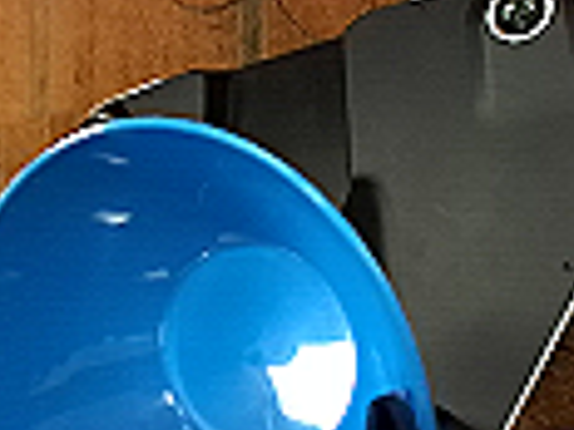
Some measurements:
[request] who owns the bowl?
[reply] Can't tell from the photo
[request] I'd like the distance from the camera to the bright blue bowl near (175, 313).
[reply] 192 millimeters
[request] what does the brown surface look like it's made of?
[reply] Wood, by the look of it
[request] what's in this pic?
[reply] A shiny blue bowl in front of a dark grey piece with a round screw-like fitting, with a brown wood-look surface behind.
[request] What distance separates the bright blue bowl near (175, 313) from the surface at (51, 313)?
[reply] 44 millimeters
